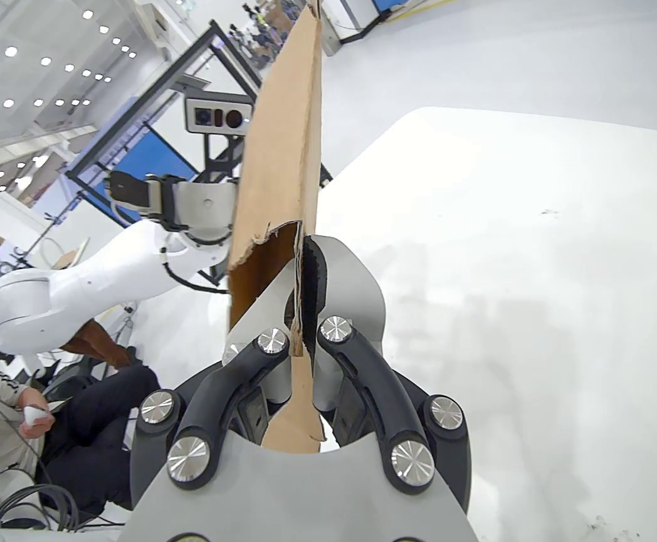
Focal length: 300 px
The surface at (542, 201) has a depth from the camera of 12.5 in.
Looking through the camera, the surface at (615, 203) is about 10.6 in away.
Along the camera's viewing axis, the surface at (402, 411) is 2.7 in out.
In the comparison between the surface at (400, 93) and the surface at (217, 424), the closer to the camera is the surface at (217, 424).
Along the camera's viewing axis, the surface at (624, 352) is 8.4 in out.
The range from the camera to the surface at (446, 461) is 2.6 in.
